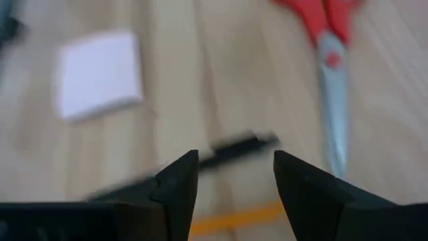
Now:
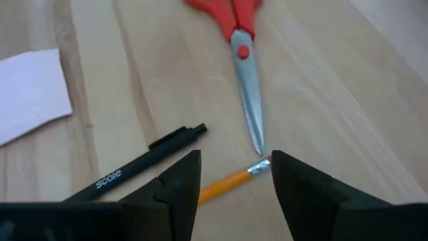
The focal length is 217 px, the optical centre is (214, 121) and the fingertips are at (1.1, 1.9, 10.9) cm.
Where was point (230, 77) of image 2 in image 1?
[311, 86]
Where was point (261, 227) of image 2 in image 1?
out of view
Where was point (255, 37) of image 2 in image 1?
[348, 45]
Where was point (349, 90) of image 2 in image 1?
out of view
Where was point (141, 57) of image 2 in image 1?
[215, 52]
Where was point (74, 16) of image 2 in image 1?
[156, 7]
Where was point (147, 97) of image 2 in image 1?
[216, 95]
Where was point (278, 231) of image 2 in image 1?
out of view
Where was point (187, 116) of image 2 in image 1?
[257, 121]
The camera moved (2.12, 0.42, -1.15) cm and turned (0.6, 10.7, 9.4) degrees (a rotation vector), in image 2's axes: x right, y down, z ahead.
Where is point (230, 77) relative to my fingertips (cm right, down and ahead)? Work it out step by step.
In image 1: (311, 86)
Lens distortion: small
With the camera's turn undone = (311, 86) rotated by (-0.6, -10.7, -9.4) degrees = (259, 79)
Disparity in x = 259 - 230 = 29 px
Pixels from centre = 259 - 214 = 45 px
Depth = (focal length * move right - pixels from centre * move ahead) / disparity = (217 * 2.12 - 45 * (-1.15)) / 29 = (460.04 - (-51.75)) / 29 = 511.79 / 29 = 17.6 cm
Right of the camera = (x - centre x) * depth / focal length = (230 - 214) * 17.6 / 217 = 1.3 cm
Down from the camera = (y - centre y) * depth / focal length = (77 - 121) * 17.6 / 217 = -3.6 cm
Offset = (right, down, depth) - fingertips = (1.3, -3.6, 17.6) - (1.1, 1.9, 10.9) = (0.2, -5.5, 6.7) cm
Between the fingers? no
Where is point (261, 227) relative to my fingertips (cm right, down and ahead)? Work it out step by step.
In image 1: out of view, so can't triangulate
Depth ≈ 12.8 cm
Right of the camera = (x - centre x) * depth / focal length = (261 - 214) * 12.8 / 217 = 2.8 cm
Down from the camera = (y - centre y) * depth / focal length = (227 - 121) * 12.8 / 217 = 6.3 cm
Offset = (right, down, depth) - fingertips = (2.8, 6.3, 12.8) - (1.1, 1.9, 10.9) = (1.7, 4.4, 1.9) cm
Between the fingers? no
